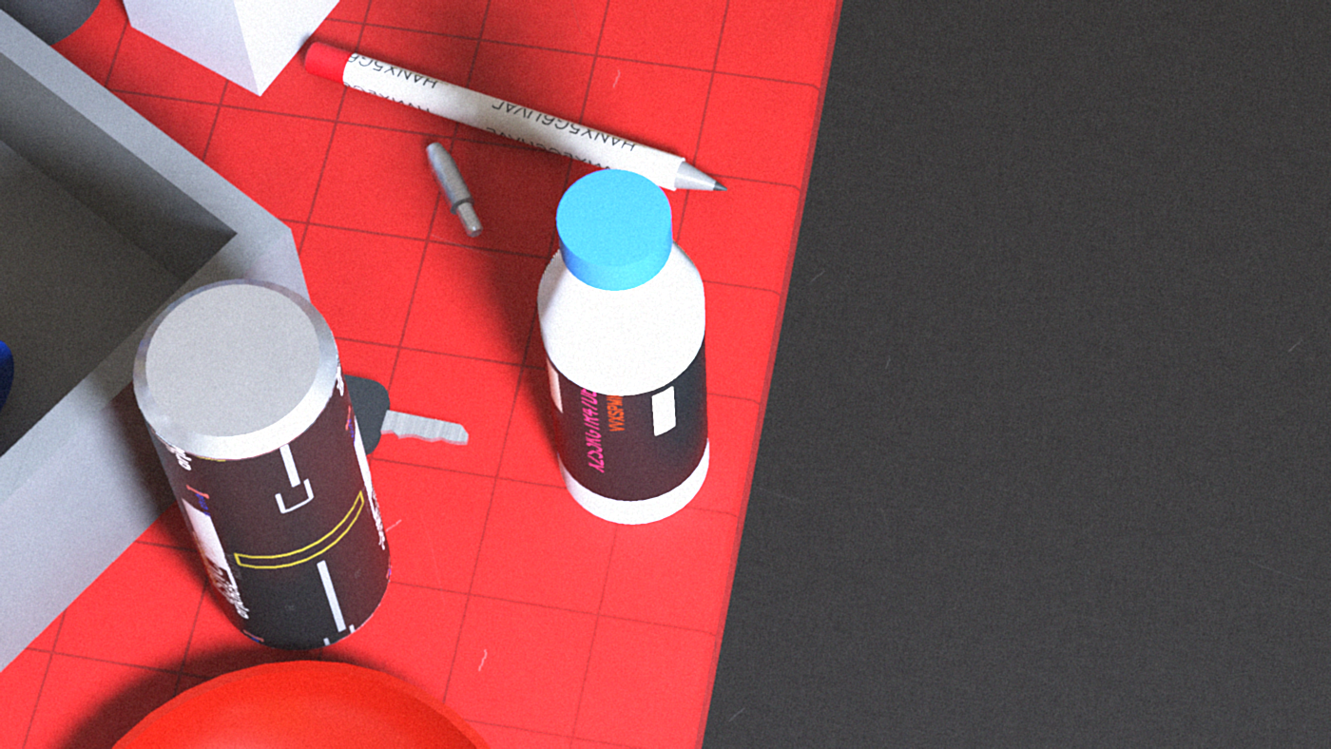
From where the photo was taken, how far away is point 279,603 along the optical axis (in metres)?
0.817

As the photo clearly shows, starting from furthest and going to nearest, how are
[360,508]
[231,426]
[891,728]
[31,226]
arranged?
[891,728] > [31,226] > [360,508] > [231,426]

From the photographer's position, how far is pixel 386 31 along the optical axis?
95.7 centimetres

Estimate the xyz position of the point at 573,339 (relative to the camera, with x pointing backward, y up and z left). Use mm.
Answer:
(-782, 9, 25)

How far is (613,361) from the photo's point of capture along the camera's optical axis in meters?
0.782

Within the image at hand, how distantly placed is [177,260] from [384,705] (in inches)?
6.58

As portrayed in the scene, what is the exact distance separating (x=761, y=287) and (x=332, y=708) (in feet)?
0.636

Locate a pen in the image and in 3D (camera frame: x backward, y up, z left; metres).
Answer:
[504, 118], at (-0.927, 0.082, 0.052)

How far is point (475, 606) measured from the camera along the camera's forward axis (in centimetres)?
85.7

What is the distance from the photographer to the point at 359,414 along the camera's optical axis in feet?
2.904

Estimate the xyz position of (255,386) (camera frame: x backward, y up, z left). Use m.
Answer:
(-0.742, -0.003, 0.105)

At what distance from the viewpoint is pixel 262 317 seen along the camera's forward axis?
75.2 centimetres

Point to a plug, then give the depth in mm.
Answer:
(453,188), 917 mm

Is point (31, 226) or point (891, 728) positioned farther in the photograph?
point (891, 728)

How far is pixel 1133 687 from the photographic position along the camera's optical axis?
1545 millimetres

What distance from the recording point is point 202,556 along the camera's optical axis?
0.813 m

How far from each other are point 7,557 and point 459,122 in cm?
21.8

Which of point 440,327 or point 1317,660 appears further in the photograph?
point 1317,660

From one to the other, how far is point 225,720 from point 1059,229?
0.948 m
